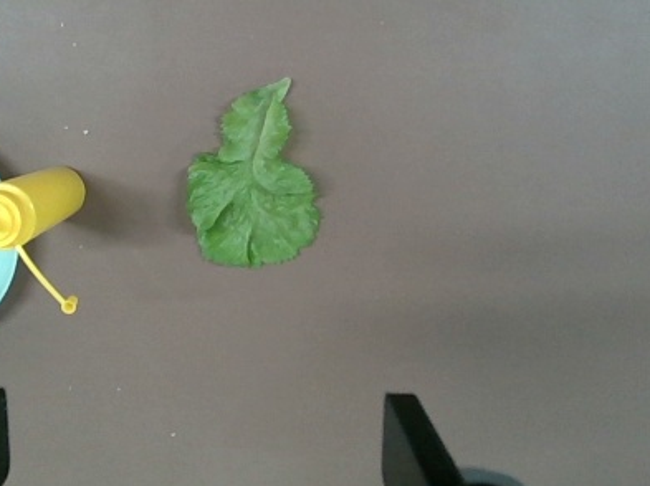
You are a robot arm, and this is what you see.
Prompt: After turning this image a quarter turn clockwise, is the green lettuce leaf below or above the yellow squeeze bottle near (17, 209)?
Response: below

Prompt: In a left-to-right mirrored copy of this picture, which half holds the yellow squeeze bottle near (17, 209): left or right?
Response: right

